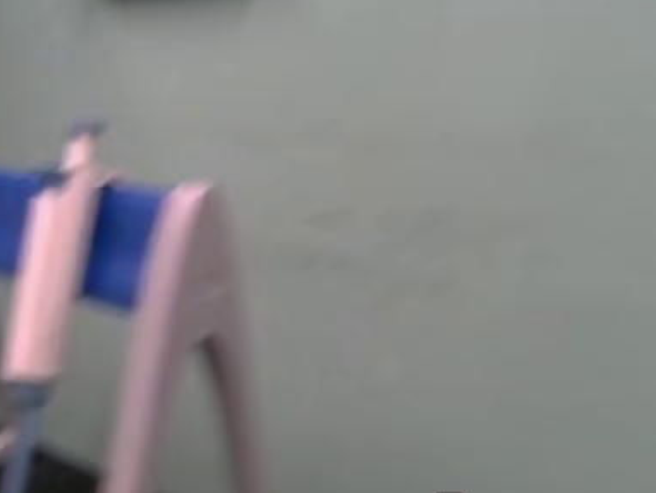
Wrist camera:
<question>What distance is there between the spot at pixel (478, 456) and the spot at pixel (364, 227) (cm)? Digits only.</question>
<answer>26.2</answer>
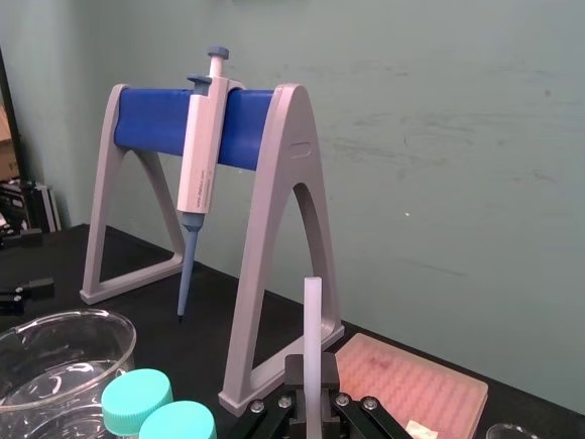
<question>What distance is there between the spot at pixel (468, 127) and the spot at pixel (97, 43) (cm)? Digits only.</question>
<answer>104.7</answer>
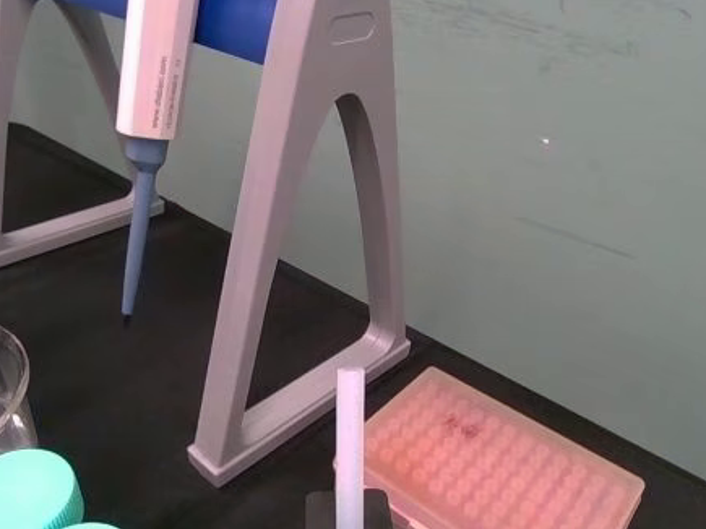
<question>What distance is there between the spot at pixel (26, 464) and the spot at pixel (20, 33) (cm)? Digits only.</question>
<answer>35.1</answer>
